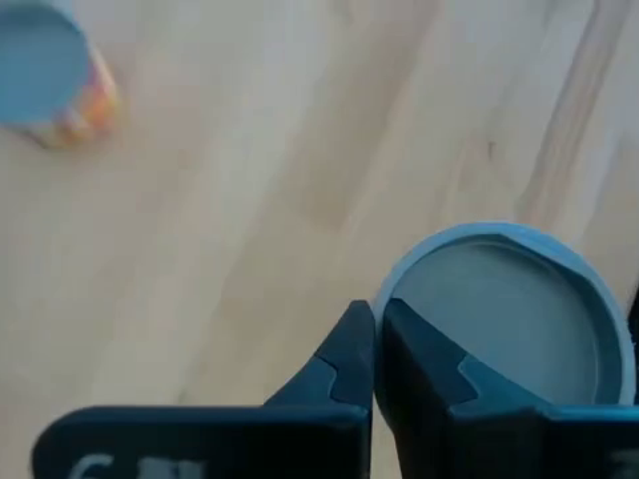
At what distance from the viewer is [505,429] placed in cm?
4.1

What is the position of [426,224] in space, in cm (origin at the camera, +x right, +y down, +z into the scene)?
(6.3, -0.9, 25.0)

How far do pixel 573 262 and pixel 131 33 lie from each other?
244 millimetres

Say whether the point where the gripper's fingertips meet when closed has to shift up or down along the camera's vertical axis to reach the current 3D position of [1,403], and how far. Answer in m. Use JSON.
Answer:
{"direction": "down", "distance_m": 0.062}

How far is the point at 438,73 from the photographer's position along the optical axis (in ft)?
0.847

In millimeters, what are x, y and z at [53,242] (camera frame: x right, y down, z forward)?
(-138, 2, 226)

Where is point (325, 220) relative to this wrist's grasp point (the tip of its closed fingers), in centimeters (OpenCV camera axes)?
(-1.0, -3.1, 13.4)

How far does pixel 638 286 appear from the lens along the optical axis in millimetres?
266

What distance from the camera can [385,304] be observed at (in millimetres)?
101

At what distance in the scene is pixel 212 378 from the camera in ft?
0.753

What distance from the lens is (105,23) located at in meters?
0.238

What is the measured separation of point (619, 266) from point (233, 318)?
23.8 cm

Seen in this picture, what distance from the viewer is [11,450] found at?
0.216 metres

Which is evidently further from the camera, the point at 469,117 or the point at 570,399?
the point at 469,117

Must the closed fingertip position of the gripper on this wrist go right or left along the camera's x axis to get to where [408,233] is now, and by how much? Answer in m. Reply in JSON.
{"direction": "right", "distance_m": 0.038}

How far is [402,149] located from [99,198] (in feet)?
0.556

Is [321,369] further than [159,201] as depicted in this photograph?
No

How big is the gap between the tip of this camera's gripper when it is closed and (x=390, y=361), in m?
0.025

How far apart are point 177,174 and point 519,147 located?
0.665 feet

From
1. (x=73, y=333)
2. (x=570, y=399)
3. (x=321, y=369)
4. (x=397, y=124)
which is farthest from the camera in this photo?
(x=397, y=124)

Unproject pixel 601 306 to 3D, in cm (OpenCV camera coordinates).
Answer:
(7.8, 1.9, 11.6)

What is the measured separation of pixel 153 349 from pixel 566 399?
191 millimetres

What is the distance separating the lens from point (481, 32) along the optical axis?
0.866 ft

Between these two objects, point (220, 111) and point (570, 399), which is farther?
point (220, 111)

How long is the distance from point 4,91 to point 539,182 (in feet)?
0.949

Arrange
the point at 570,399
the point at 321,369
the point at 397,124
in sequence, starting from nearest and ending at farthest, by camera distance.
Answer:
the point at 321,369, the point at 570,399, the point at 397,124

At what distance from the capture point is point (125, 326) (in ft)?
0.744
